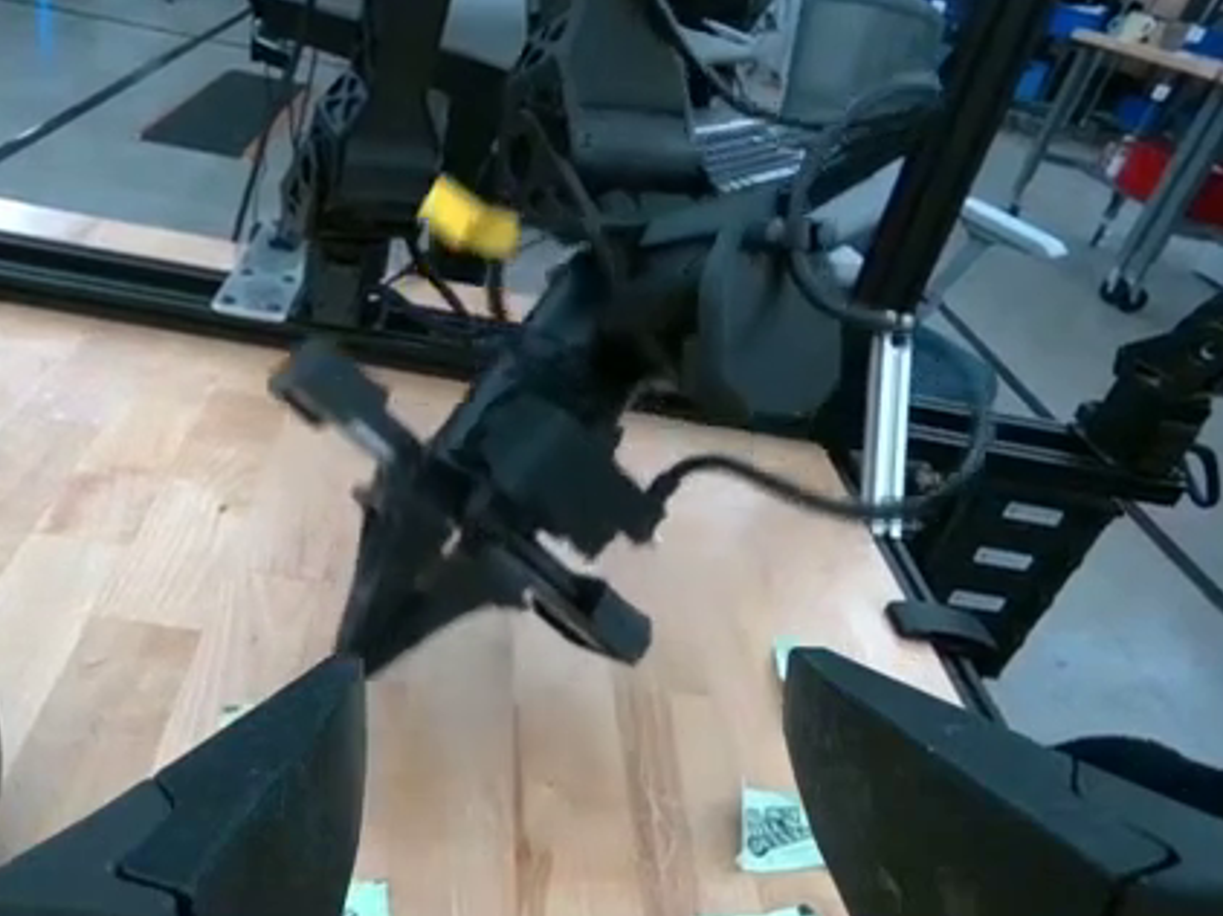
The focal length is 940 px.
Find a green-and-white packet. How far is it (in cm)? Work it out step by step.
Position in the image: (775, 827)
Edge pixels: (779, 792), (779, 871)
Span in the image = 871 - 792 = 79 px
Actual span: about 3.3 cm
Depth = focal length * actual span / span in the image = 940 * 3.3 / 79 = 39.3 cm
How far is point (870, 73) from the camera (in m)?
1.771
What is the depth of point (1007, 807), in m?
0.068
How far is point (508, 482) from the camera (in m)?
0.318
